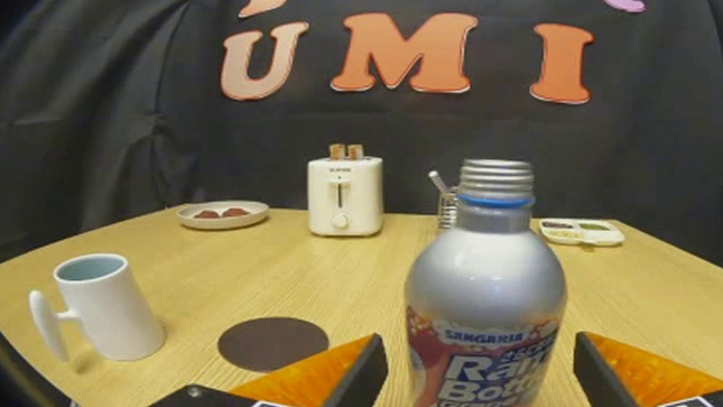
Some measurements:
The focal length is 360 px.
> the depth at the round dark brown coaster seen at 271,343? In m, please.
I'd estimate 0.311 m.
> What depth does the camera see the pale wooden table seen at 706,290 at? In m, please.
It's 0.327 m away.
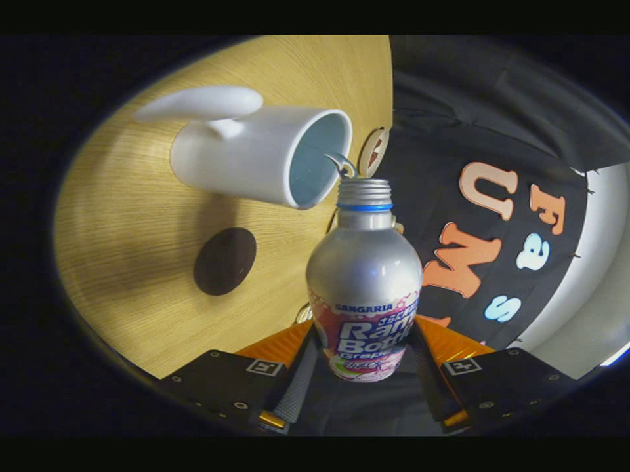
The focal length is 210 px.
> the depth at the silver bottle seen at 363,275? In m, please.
I'd estimate 0.090 m.
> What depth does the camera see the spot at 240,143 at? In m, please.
It's 0.096 m away.
